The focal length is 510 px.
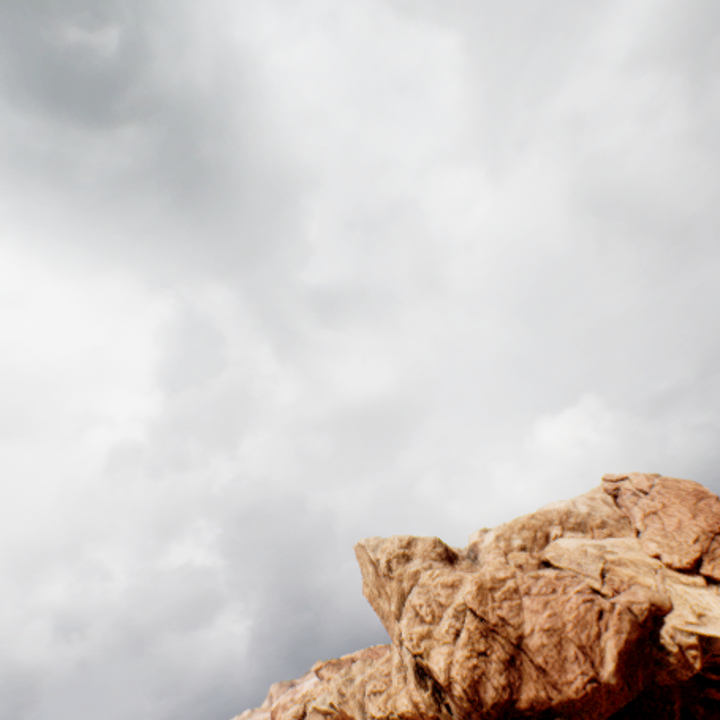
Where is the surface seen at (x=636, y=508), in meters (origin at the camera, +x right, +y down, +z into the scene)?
(34.15, 18.45, 63.90)

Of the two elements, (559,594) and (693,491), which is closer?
(559,594)

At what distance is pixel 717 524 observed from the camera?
5810cm

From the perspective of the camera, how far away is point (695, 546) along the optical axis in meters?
56.0

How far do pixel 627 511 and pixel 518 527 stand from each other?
1441 centimetres

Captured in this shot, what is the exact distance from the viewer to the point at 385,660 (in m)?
74.2

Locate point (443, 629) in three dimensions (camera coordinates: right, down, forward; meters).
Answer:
(8.43, 27.23, 52.49)

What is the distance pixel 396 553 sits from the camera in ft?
211

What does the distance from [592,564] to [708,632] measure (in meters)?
11.1

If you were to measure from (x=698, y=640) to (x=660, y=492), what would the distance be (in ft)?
55.9

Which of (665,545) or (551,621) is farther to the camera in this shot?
(665,545)

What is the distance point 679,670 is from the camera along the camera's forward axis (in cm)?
4974

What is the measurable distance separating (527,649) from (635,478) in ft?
105

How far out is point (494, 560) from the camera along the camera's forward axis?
200ft

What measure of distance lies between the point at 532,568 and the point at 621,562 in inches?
374

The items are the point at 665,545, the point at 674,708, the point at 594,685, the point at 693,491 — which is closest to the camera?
the point at 594,685

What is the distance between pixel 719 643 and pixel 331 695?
2092 inches

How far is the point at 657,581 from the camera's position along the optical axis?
5510 cm

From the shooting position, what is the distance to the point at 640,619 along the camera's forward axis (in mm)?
49929

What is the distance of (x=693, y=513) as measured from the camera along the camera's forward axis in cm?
5913

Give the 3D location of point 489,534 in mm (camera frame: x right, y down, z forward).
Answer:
(16787, 22674, 66988)

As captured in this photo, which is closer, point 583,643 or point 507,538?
point 583,643

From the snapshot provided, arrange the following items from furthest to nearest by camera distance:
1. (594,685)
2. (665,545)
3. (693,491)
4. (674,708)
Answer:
(693,491) → (665,545) → (674,708) → (594,685)
